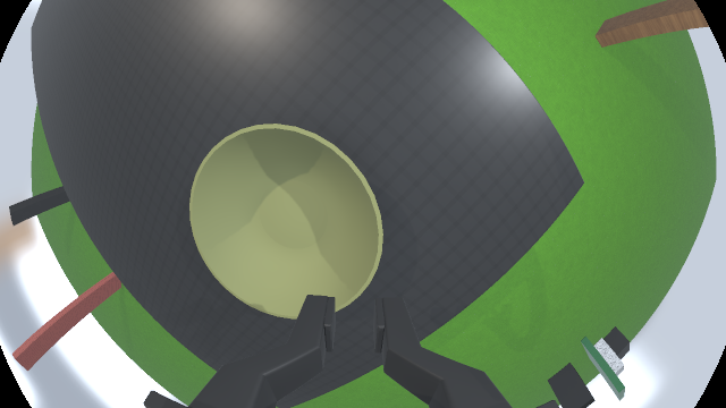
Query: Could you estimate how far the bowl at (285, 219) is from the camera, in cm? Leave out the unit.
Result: 20.9
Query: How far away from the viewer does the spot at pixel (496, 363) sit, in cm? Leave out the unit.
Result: 140.6
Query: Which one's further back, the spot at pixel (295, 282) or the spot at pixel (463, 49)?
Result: spot at pixel (295, 282)
